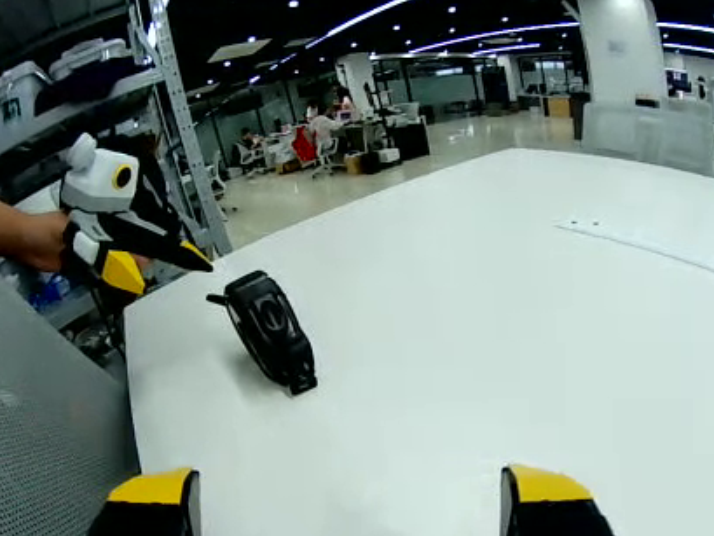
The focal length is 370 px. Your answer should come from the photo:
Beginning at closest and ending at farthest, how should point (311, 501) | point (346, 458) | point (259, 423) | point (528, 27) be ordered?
point (311, 501) < point (346, 458) < point (259, 423) < point (528, 27)

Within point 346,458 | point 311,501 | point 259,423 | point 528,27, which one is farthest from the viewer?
point 528,27

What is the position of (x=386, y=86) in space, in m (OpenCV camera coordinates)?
(0.474, -2.904, 5.385)

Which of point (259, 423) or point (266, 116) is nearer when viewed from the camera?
point (259, 423)

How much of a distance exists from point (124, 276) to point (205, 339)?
0.155 m

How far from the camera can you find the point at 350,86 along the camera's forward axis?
5561 millimetres

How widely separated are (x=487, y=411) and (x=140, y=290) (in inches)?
11.12

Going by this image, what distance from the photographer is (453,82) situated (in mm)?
5539

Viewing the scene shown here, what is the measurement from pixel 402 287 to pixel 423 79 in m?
6.134

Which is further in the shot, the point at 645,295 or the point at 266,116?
the point at 266,116

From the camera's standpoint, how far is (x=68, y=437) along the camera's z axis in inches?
7.73

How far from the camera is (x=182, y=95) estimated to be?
0.897 meters

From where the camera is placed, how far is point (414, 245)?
51.1 cm

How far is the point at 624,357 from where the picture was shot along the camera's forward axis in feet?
0.759

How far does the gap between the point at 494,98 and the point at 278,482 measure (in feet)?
21.480

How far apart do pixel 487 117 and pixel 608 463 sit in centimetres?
621.9

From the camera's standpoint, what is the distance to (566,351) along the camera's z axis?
0.845ft

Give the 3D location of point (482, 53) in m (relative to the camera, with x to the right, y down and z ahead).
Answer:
(2.118, -3.691, 5.271)

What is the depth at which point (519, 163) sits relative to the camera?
2.834ft

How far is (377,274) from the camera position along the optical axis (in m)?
0.449

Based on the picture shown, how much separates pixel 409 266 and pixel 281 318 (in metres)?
0.210

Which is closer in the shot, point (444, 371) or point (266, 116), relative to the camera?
point (444, 371)

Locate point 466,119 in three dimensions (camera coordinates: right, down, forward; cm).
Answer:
(178.0, -244.4, 551.2)
